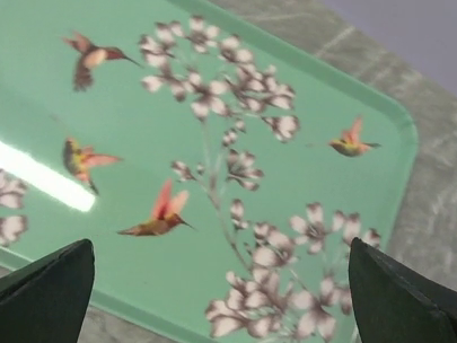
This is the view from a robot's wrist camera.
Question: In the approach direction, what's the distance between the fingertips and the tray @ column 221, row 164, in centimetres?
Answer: 21.7 cm.

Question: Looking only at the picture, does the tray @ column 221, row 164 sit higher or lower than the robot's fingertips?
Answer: Higher.

